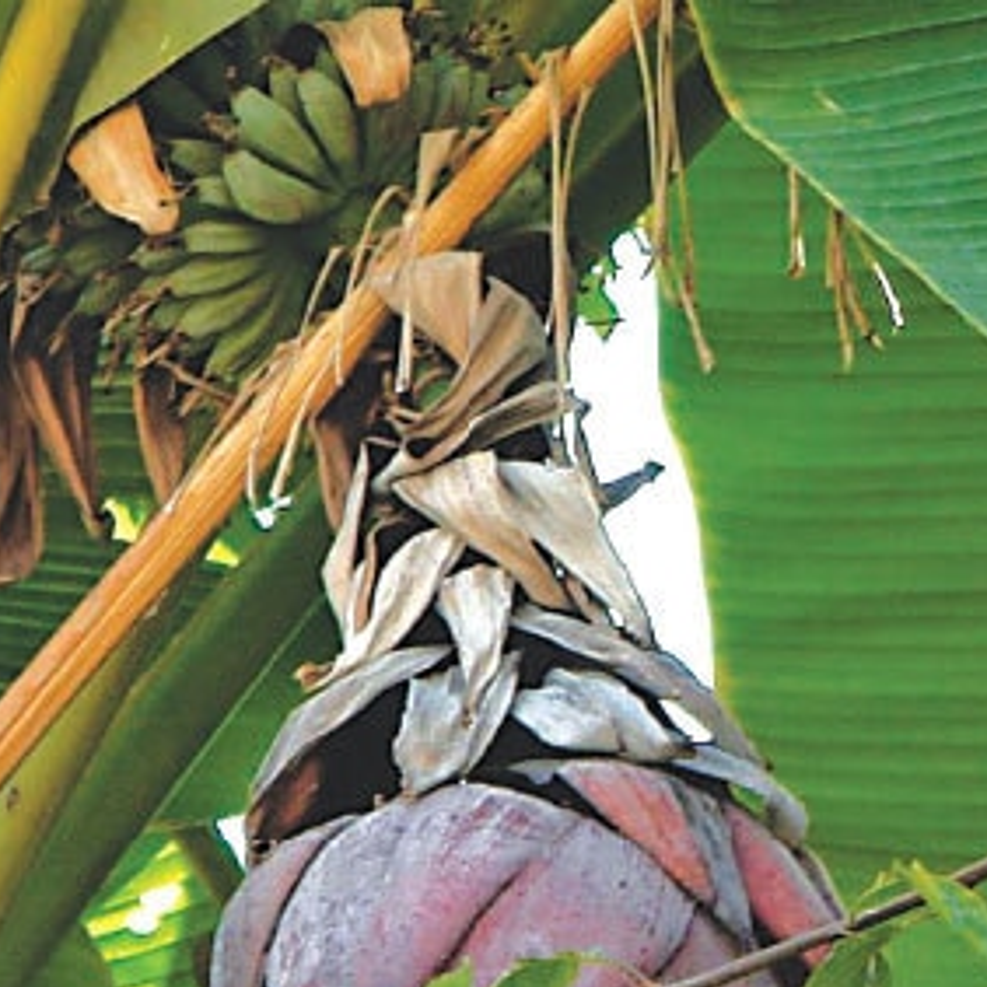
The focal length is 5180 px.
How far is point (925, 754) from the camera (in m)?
2.80
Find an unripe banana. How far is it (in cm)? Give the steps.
Pixel: (211, 309)
Edges: (155, 323), (271, 288)
Size in the image = sqrt((271 - 155)^2 + (323 - 288)^2) = 121 px
True size: about 5.8 cm
Distance = focal length * true size / size in the image = 5180 * 5.8 / 121 = 248.3 cm
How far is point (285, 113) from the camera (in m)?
2.45
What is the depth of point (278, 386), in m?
2.35
